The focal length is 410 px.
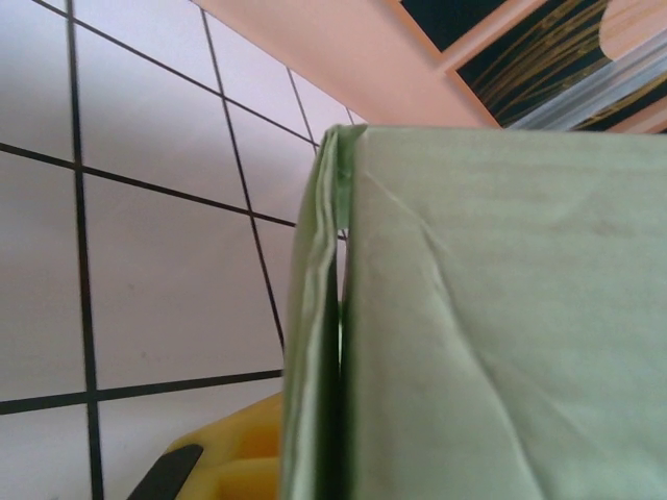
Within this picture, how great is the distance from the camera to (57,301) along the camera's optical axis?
0.15 m

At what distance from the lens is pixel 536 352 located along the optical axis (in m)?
0.07

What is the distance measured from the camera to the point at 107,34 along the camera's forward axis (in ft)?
0.77

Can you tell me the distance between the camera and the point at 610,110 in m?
0.64

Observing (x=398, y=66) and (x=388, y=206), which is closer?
(x=388, y=206)

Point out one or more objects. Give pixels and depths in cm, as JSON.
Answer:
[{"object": "box", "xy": [500, 313], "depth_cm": 7.2}]

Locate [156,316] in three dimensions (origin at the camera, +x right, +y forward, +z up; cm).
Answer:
(-7.5, 17.7, -2.7)

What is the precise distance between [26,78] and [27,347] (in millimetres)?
124

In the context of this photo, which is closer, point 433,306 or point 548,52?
point 433,306

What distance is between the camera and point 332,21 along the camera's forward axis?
41.7cm

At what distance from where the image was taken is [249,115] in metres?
0.31

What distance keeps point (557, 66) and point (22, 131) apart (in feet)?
2.15

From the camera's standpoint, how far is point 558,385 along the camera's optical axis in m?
0.07

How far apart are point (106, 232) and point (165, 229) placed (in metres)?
0.03

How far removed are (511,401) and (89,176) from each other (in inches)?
7.50

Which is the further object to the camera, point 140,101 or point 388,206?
point 140,101

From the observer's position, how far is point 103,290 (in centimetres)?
16.4

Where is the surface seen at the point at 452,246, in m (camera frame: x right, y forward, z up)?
(0.024, 0.080, 0.001)
